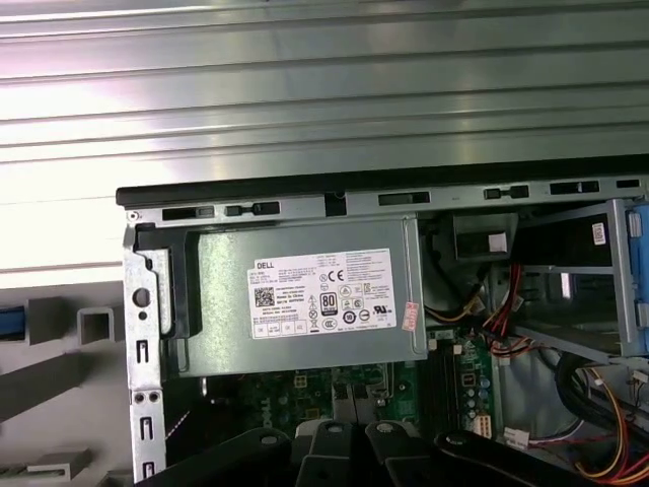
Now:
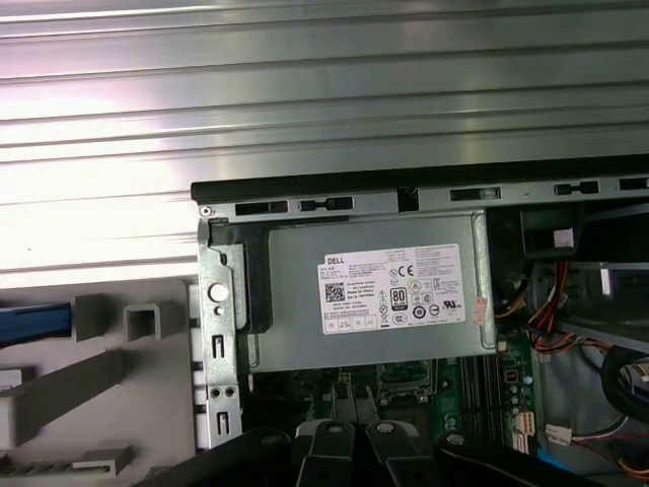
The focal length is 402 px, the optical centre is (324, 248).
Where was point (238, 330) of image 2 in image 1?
[163, 335]
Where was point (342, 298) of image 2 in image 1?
[271, 303]
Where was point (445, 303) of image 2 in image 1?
[376, 309]
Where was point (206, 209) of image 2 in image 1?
[133, 214]
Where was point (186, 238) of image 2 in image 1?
hidden
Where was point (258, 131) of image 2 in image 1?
[218, 133]
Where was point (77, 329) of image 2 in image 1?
[31, 332]
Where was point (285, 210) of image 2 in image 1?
[212, 215]
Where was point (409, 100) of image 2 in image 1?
[370, 103]
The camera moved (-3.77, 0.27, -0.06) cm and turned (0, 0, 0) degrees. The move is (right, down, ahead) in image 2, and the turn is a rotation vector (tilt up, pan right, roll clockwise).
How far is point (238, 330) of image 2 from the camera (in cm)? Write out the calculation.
Same point in image 1: (163, 335)
Lens distortion: small
Corrected for the turn = (163, 335) rotated by (0, 0, 0) degrees = (163, 335)
Parallax in x = 163 − 238 = -75 px
Pixels from centre = 163 − 324 = -161 px
Depth = (focal length × move right − pixels from centre × move ahead) ÷ parallax = (402 × (-3.77) − (-161) × (-0.06)) ÷ (-75) = (-1515.54 − 9.66) ÷ (-75) = -1525.2 ÷ (-75) = 20.3 cm
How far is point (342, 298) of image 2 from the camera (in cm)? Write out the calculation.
Same point in image 1: (271, 303)
Lens distortion: small
Corrected for the turn = (271, 303) rotated by (0, 0, 0) degrees = (271, 303)
Parallax in x = 271 − 342 = -71 px
Pixels from centre = 271 − 324 = -53 px
Depth = (focal length × move right − pixels from centre × move ahead) ÷ parallax = (402 × (-3.77) − (-53) × (-0.06)) ÷ (-71) = (-1515.54 − 3.18) ÷ (-71) = -1518.72 ÷ (-71) = 21.4 cm
